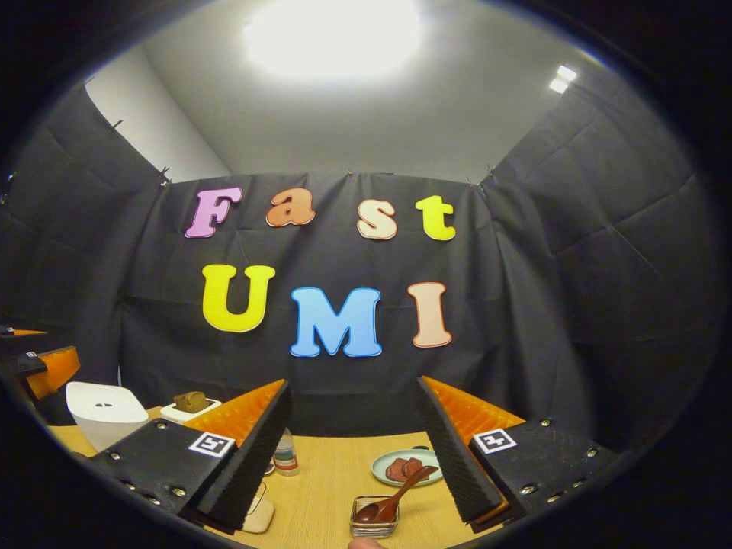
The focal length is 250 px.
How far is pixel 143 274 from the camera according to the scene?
828 millimetres

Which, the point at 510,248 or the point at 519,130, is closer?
the point at 510,248

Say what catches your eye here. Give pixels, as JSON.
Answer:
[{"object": "wooden spoon", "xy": [391, 499]}]

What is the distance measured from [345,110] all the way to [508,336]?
2.538 meters

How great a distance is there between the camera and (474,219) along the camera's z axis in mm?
1216

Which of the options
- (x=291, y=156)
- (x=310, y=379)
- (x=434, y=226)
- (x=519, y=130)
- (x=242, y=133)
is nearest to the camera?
(x=310, y=379)

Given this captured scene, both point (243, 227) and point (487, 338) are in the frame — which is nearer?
point (487, 338)

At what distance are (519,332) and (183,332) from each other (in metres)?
1.363

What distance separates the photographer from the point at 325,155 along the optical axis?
262.5cm

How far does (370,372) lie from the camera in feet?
2.852

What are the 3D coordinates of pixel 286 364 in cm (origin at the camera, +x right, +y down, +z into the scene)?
(-30.2, 39.5, 85.1)

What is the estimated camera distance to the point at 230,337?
0.853 m

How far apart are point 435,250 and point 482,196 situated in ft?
1.864

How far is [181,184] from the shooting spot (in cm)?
104.1

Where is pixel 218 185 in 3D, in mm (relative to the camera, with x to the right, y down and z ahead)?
(-795, -559, 1081)

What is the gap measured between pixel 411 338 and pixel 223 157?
3.250 metres

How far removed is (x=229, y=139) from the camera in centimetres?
215.8

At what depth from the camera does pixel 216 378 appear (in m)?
0.782
